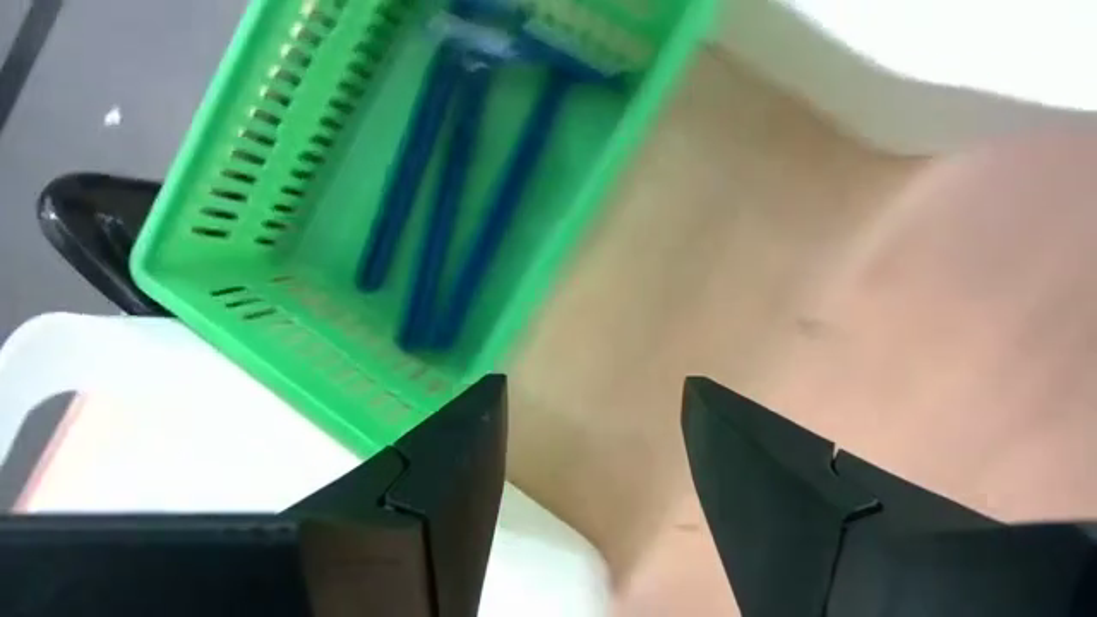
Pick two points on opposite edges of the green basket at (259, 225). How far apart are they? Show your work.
Real size ≈ 11.3 cm
Edges: (234, 37), (573, 247)
Apparent size = √((573 − 234)² + (247 − 37)²) = 399 px
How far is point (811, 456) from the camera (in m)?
0.072
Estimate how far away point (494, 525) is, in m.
0.089
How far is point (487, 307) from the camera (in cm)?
20.2
